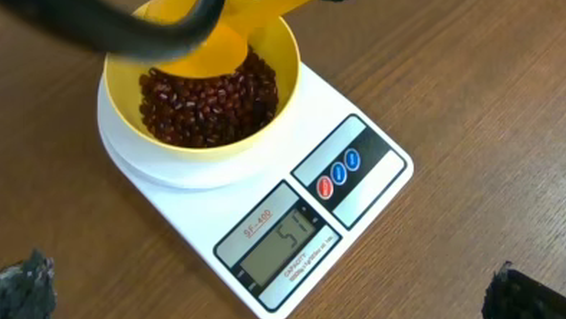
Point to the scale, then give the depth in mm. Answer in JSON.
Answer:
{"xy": [369, 140], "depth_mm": 339}

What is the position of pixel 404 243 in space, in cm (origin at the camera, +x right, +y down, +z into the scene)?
(8.5, 5.8, 33.2)

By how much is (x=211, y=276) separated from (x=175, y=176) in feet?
0.238

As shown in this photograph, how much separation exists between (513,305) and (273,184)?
0.234 m

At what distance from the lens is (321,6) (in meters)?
0.408

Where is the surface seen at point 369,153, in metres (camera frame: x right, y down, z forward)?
(0.062, -0.005, 0.336)

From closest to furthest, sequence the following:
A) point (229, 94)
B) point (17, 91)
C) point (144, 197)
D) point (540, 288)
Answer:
point (540, 288) < point (229, 94) < point (144, 197) < point (17, 91)

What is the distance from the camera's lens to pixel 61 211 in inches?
13.00

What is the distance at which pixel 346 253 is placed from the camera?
32.8 centimetres

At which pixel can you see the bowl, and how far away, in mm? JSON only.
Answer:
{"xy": [122, 95], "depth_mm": 290}

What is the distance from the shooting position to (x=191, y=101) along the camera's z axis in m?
0.303

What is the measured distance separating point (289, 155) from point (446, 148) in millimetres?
125

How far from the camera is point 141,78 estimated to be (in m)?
0.307

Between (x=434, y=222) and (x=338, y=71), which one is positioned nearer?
(x=434, y=222)

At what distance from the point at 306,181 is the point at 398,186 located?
6.6cm

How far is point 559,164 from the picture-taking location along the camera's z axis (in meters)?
0.359

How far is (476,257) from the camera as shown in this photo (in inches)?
13.01

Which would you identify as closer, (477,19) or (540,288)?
(540,288)

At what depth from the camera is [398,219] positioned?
339 millimetres
